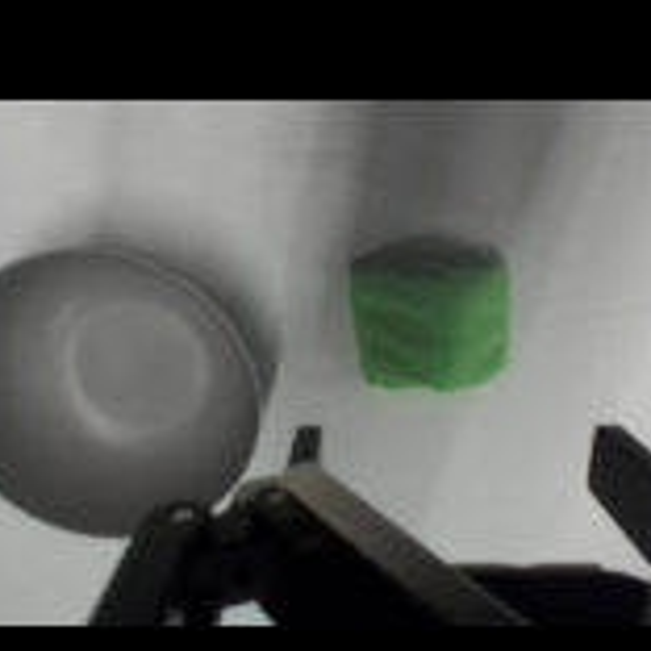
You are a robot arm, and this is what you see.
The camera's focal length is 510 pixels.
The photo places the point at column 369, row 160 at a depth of 31.9 centimeters.
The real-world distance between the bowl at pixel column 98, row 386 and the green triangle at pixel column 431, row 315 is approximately 22.9 centimeters.
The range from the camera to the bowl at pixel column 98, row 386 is 35.2 centimeters.
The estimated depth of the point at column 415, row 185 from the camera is 32.3 centimeters.
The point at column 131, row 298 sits 33.7 centimeters from the camera.
